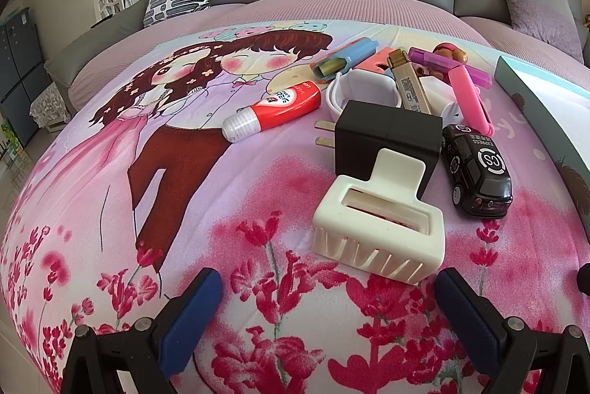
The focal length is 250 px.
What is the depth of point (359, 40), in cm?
20.8
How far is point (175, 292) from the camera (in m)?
0.10
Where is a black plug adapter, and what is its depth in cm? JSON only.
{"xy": [365, 127], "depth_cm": 11.4}
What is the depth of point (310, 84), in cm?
17.4
